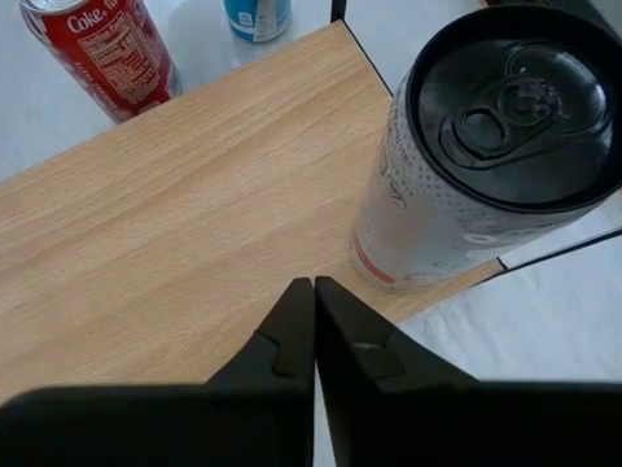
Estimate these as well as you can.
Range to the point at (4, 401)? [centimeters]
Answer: I'd estimate 23.3 cm.
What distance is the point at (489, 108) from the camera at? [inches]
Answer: 4.3 in from the camera.
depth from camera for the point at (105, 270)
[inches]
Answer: 9.9 in.
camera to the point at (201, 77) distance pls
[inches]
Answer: 13.3 in, roughly.
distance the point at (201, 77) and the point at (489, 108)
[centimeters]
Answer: About 28.3 cm.
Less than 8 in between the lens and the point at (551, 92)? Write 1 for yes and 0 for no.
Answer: 1
